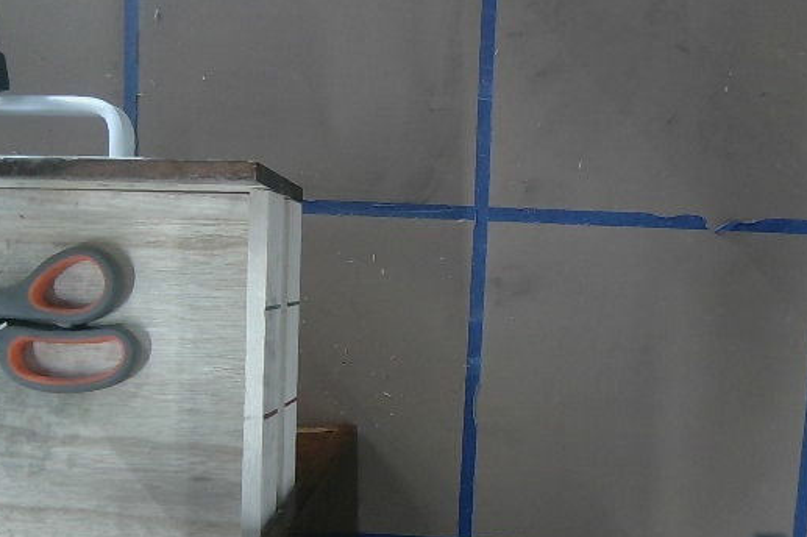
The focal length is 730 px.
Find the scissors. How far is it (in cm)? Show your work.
Position in the image: (13, 319)
Edge pixels: (37, 269), (62, 392)
Span in pixels = sqrt((62 - 37)^2 + (392 - 269)^2) = 126 px
Physical span ≈ 6.6 cm
Depth = focal length * physical span / span in pixels = 730 * 6.6 / 126 = 38.2 cm
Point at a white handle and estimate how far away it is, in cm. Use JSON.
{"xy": [127, 131], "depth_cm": 36.0}
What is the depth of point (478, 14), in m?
0.49
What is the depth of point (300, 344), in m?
0.51
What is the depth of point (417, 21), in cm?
48.8
